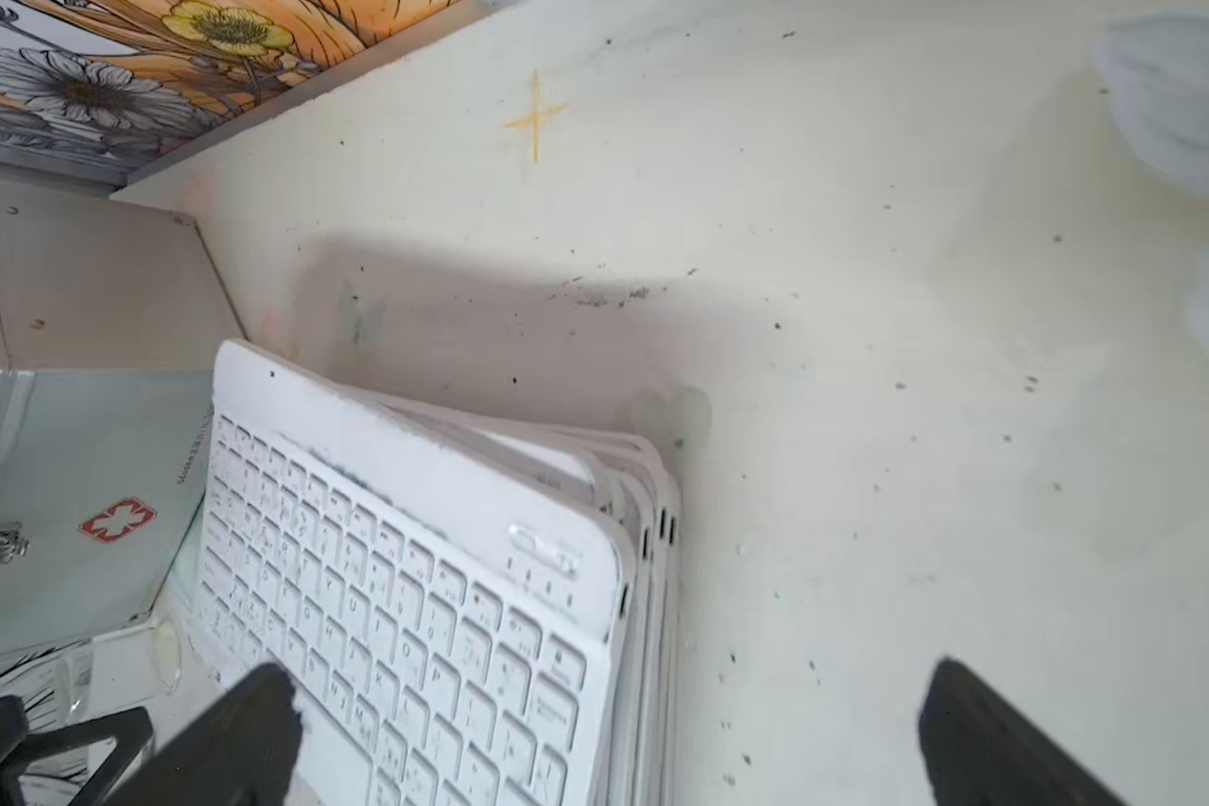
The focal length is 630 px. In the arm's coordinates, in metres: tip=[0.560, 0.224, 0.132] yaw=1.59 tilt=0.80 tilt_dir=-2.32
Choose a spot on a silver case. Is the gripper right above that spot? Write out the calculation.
Silver case: pixel (59, 299)
Going straight down, the gripper lands at: (848, 532)
Gap right in the picture: about -0.384 m
Gap up in the picture: about 0.077 m
Picture right, in the arm's axes = (cos(yaw), sin(yaw)) = (cos(1.59), sin(1.59)) = (-0.019, 1.000)
Picture up, in the arm's axes = (-sin(yaw), cos(yaw)) = (-1.000, -0.019)
Move = gap right * picture right + gap up * picture up = -0.384 * (-0.019, 1.000) + 0.077 * (-1.000, -0.019) = (-0.070, -0.385) m
Goal = tip + move = (0.560, 0.224) + (-0.070, -0.385) = (0.490, -0.161) m
Distance to move = sqrt((-0.070)^2 + (-0.385)^2) = 0.391 m
Lined up (within 0.02 m)? 0.391 >= 0.02, so no
